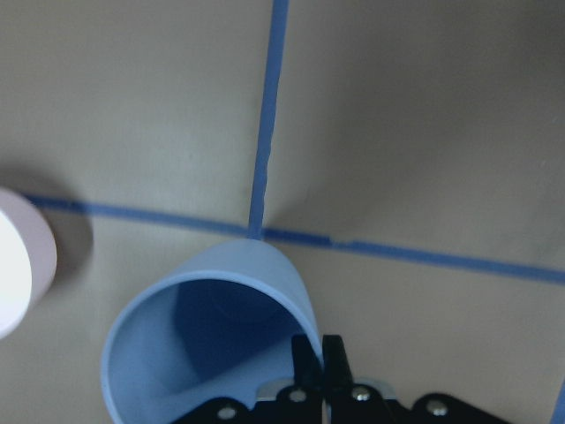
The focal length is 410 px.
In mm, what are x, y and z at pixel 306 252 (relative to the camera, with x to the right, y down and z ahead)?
(12, 30, 304)

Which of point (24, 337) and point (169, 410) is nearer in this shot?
point (169, 410)

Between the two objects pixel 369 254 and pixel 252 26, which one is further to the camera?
pixel 369 254

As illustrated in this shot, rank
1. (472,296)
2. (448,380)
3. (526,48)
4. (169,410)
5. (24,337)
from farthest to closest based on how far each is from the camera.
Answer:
(24,337), (448,380), (472,296), (526,48), (169,410)

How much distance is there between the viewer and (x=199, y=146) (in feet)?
0.953

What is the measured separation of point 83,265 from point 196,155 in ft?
0.426

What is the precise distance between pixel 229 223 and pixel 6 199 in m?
0.166

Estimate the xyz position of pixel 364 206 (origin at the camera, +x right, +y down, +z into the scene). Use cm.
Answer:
(5.2, -0.3, 29.0)

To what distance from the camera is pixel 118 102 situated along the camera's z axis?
0.288 m

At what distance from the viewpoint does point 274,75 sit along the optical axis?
273 millimetres

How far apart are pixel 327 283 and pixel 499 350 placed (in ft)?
0.457

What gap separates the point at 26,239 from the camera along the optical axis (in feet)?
0.948

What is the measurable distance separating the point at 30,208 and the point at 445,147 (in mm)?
303

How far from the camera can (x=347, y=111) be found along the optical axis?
27.4cm

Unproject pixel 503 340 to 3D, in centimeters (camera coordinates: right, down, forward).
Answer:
(16.0, 9.7, 30.8)

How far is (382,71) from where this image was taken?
265 millimetres

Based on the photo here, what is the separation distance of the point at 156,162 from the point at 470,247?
231 mm

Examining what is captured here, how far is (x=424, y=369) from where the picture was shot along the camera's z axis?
0.321m

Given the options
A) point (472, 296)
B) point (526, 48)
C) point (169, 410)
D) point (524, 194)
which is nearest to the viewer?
point (169, 410)

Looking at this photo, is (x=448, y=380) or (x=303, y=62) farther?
(x=448, y=380)

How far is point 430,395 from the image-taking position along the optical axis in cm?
12.0

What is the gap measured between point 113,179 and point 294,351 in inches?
8.25

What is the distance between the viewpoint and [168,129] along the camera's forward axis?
0.289 m
